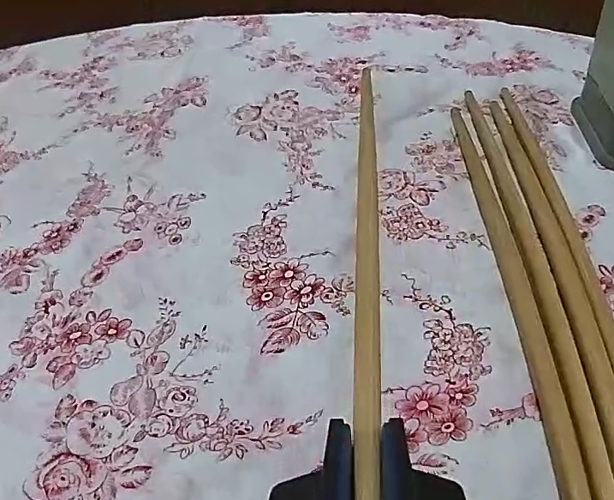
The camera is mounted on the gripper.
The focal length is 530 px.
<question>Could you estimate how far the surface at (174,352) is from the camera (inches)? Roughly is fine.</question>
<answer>The camera is 6 inches from the surface at (174,352).</answer>
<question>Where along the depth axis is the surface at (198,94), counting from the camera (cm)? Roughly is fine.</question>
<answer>The depth is 26 centimetres.</answer>
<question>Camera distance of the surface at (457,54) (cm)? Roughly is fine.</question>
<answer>About 28 centimetres.</answer>
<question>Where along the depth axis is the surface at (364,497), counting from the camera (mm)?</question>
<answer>Around 112 millimetres.</answer>
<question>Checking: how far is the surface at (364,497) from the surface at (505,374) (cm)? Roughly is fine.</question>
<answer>Approximately 6 centimetres.</answer>
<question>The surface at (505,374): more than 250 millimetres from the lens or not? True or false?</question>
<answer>false</answer>
